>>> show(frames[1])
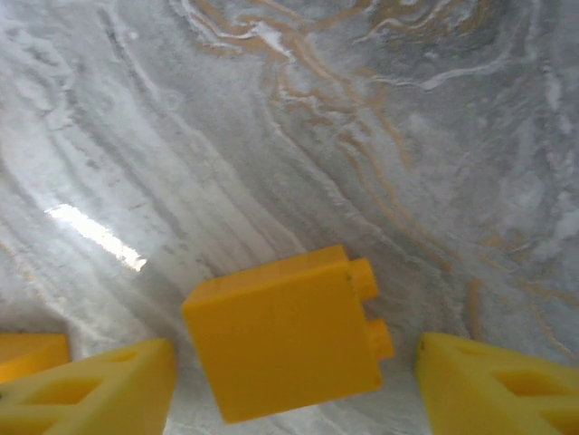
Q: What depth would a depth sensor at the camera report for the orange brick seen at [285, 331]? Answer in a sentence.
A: From the lens, the orange brick seen at [285, 331] is about 7.8cm away.
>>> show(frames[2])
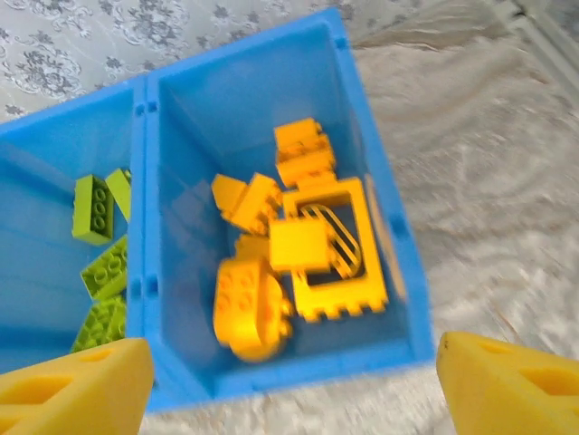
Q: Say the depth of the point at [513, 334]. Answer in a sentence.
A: The distance from the camera to the point at [513, 334] is 24.5cm.
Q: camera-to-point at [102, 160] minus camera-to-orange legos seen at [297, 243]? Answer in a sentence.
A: Measured from the camera, the point at [102, 160] sits behind the orange legos seen at [297, 243] by 10.1cm.
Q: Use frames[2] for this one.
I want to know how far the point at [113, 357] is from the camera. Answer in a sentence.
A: The camera sees the point at [113, 357] at a depth of 7.8cm.
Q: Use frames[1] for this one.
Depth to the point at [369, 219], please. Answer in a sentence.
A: The point at [369, 219] appears at a camera distance of 8.8cm.
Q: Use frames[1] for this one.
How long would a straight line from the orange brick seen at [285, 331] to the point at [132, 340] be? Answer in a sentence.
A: A string stretched from the orange brick seen at [285, 331] to the point at [132, 340] would measure 4.7cm.
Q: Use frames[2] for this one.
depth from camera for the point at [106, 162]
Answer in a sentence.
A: The estimated depth of the point at [106, 162] from the camera is 34.1cm.
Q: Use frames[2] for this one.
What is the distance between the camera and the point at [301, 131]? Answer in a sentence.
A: In camera coordinates, the point at [301, 131] has a depth of 32.8cm.
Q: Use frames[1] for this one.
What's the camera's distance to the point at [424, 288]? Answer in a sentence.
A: The estimated depth of the point at [424, 288] from the camera is 9.1cm.
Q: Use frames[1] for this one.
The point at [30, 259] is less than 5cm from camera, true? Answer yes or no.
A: No
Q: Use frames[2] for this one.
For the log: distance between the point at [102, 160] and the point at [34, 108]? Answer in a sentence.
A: A string stretched from the point at [102, 160] to the point at [34, 108] would measure 10.2cm.
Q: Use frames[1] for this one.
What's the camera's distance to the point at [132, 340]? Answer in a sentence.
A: The point at [132, 340] is at a depth of 9.6cm.
